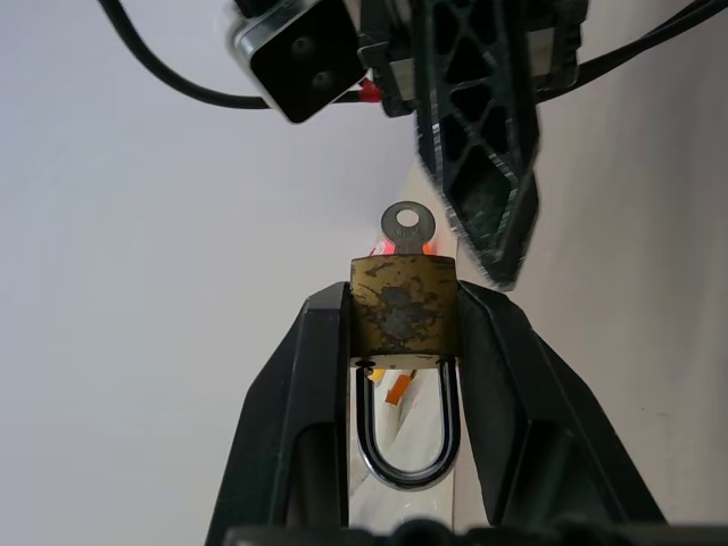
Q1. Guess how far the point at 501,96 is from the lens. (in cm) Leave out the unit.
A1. 9.1

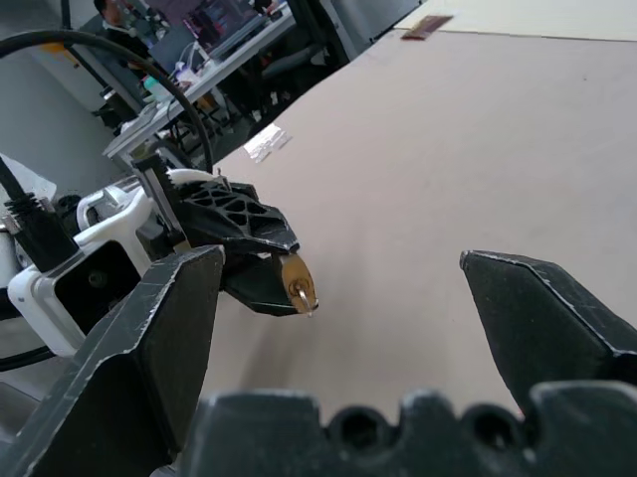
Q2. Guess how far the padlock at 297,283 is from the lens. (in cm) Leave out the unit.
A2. 14.5

